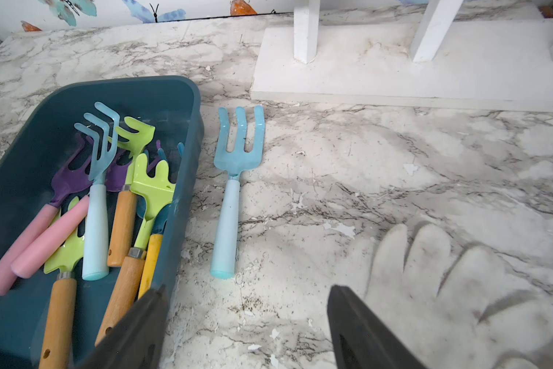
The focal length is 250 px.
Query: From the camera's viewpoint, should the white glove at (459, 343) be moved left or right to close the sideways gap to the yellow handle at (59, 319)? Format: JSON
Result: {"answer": "left"}
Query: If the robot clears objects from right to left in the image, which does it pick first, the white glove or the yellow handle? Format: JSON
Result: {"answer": "the white glove"}
